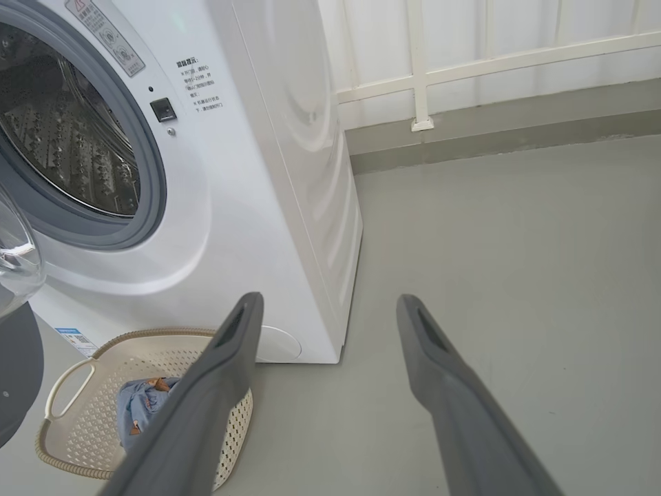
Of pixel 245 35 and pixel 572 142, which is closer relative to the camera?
pixel 245 35

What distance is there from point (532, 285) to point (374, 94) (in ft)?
2.44

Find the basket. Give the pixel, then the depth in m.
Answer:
(85, 385), 0.530 m

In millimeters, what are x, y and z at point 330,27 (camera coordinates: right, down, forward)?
(0, -657, 1011)

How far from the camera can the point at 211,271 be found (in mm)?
462

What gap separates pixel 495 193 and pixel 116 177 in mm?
845

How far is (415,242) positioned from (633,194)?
478mm

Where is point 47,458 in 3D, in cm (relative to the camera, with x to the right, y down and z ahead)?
(-37.5, 28.0, 42.4)

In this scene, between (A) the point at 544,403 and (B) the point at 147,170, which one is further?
(A) the point at 544,403

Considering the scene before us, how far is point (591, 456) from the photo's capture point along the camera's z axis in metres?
0.40

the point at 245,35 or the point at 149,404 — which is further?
the point at 149,404

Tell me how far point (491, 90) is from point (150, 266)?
3.829ft

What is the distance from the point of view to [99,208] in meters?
0.55

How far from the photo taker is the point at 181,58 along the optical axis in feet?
0.96

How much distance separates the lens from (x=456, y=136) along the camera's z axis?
103.2 cm

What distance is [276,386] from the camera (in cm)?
57.9

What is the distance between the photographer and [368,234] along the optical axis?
2.839 feet

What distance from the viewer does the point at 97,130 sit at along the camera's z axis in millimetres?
594
